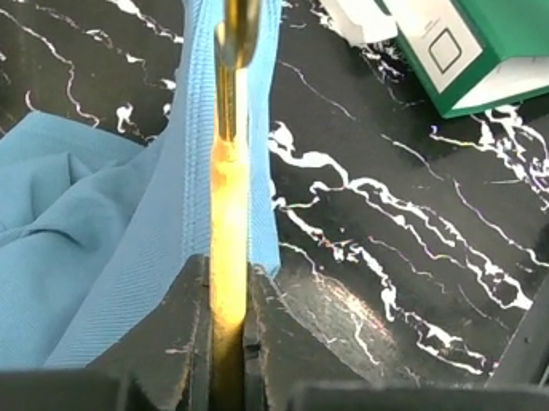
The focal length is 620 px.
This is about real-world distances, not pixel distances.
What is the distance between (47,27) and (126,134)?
10.3cm

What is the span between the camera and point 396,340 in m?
0.385

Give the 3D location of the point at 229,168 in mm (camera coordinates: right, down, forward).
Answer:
(-8, -6, 103)

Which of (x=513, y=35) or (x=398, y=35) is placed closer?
(x=513, y=35)

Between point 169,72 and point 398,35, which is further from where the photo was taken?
point 398,35

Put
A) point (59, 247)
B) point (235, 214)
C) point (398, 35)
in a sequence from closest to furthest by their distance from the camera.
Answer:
point (235, 214) → point (59, 247) → point (398, 35)

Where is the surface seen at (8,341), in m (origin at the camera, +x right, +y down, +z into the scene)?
(-0.131, 0.067, 0.299)

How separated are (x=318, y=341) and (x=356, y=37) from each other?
411 mm

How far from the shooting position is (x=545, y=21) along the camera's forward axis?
1.505 feet

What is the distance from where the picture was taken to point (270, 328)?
98 millimetres

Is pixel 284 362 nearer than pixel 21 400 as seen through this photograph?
No

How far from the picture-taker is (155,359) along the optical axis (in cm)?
8.6

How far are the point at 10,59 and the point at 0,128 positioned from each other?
55mm

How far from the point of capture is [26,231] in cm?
32.8

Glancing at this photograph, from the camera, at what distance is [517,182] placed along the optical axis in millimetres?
465

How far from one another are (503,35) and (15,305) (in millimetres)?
344

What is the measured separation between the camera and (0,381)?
0.035 m

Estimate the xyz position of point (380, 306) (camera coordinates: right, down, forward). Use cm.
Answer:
(6.5, 6.3, 39.2)

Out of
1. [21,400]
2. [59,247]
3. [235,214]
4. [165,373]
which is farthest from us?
[59,247]

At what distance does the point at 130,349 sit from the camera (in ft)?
0.292

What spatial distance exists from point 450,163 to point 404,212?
61mm

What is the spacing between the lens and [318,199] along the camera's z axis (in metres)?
0.416

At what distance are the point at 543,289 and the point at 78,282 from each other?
0.994 feet
